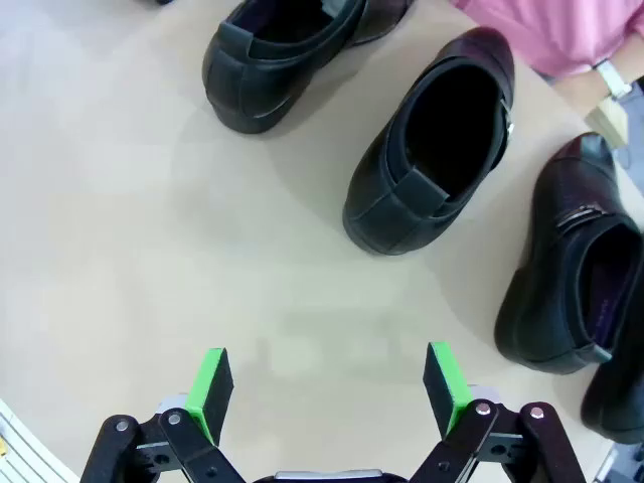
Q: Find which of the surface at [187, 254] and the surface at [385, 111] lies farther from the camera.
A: The surface at [385, 111].
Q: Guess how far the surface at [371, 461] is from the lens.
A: The surface at [371, 461] sits about 0.251 m away.
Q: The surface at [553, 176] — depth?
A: The surface at [553, 176] sits about 0.289 m away.
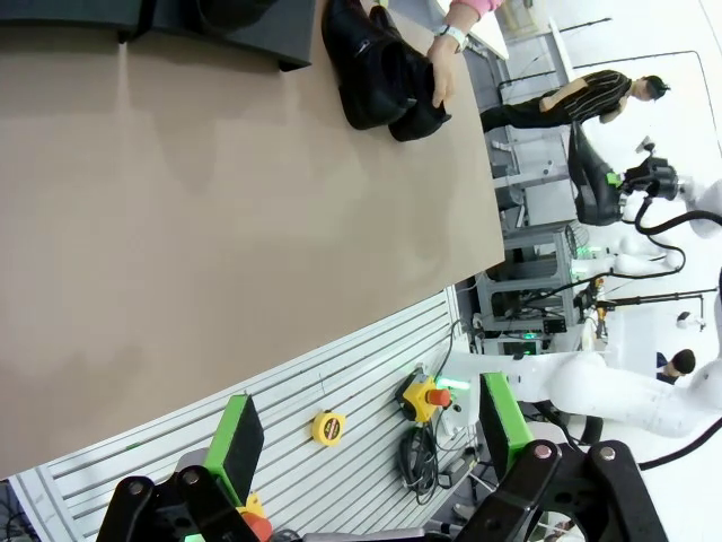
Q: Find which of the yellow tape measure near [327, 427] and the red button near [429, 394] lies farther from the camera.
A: The red button.
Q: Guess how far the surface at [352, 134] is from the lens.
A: The surface at [352, 134] sits about 0.606 m away.
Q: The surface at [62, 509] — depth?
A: The surface at [62, 509] sits about 0.348 m away.
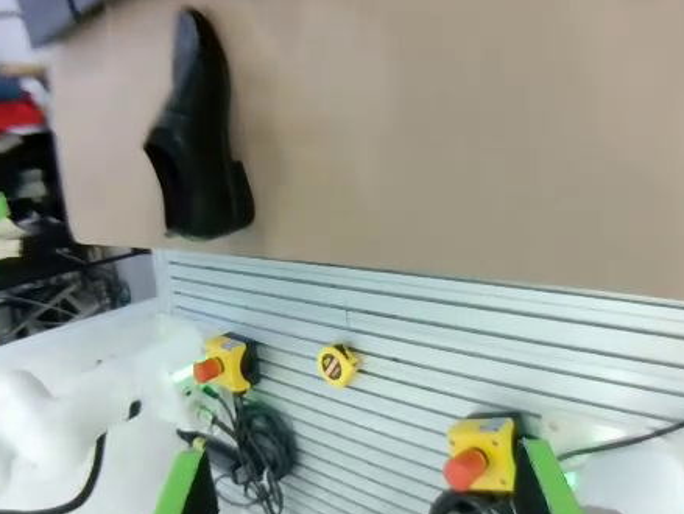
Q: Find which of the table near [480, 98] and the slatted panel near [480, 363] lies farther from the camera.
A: The slatted panel.
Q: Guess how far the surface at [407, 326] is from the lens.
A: The surface at [407, 326] sits about 0.711 m away.
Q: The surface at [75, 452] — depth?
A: The surface at [75, 452] sits about 0.809 m away.
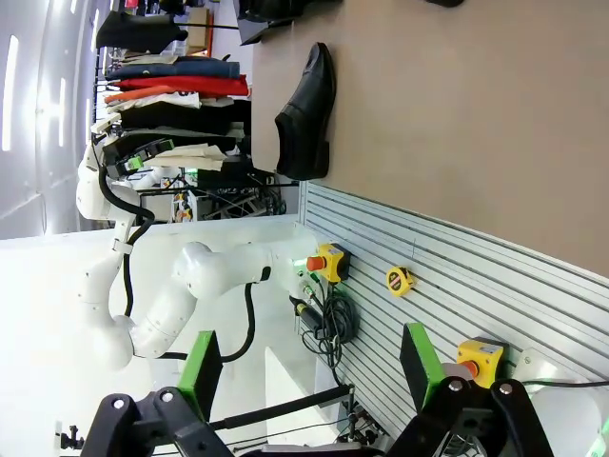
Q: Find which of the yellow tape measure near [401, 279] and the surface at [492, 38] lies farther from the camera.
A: The yellow tape measure near [401, 279].
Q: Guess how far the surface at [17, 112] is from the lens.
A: The surface at [17, 112] sits about 2.998 m away.
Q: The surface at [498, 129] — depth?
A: The surface at [498, 129] sits about 0.337 m away.
